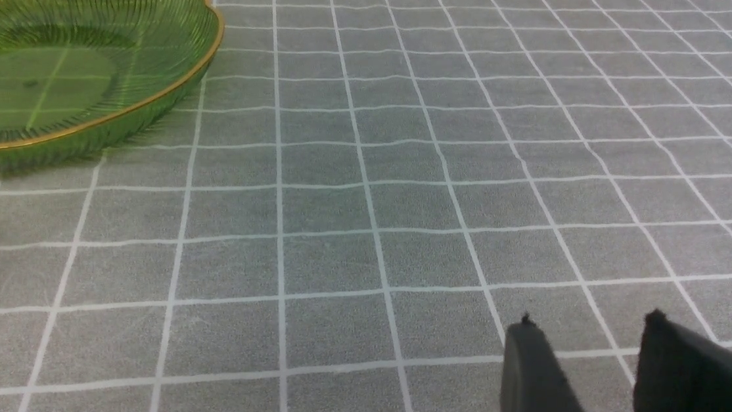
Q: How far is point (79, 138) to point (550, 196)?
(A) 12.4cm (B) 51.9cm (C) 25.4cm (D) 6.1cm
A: (C)
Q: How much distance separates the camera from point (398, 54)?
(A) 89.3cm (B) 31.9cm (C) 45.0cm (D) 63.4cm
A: (C)
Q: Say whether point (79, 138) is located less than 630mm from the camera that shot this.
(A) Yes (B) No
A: (A)
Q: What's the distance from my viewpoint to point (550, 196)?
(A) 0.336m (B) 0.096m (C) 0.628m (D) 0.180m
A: (A)
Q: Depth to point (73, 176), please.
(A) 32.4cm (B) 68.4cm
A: (A)
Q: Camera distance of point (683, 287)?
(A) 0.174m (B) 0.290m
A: (B)
